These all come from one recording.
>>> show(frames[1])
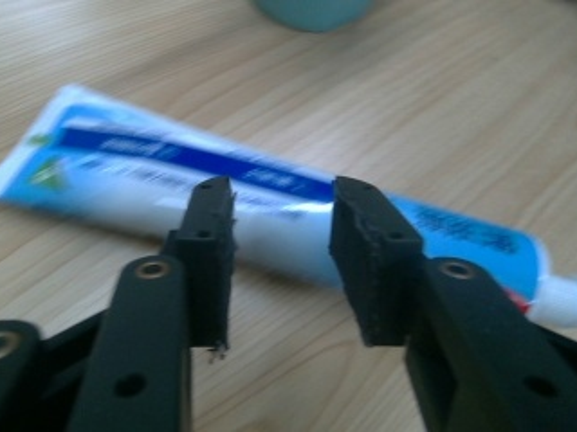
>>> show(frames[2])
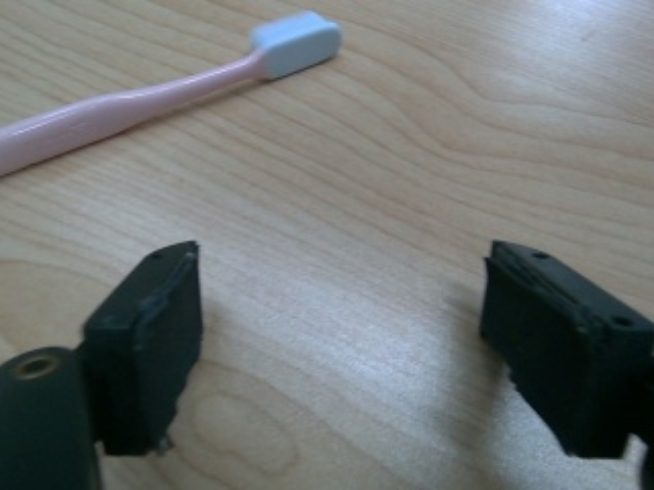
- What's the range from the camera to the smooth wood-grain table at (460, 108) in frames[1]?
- 20.7 cm
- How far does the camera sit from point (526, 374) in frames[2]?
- 8.1 cm
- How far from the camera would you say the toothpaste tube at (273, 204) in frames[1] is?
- 12.5 cm
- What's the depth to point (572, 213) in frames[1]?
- 18.9 cm
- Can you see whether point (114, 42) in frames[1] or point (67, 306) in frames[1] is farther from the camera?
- point (114, 42) in frames[1]
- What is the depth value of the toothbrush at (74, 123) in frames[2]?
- 12.5 cm
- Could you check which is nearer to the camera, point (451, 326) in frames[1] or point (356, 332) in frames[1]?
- point (451, 326) in frames[1]
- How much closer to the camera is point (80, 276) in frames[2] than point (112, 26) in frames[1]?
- 7.7 cm
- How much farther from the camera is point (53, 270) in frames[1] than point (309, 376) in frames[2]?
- 3.0 cm
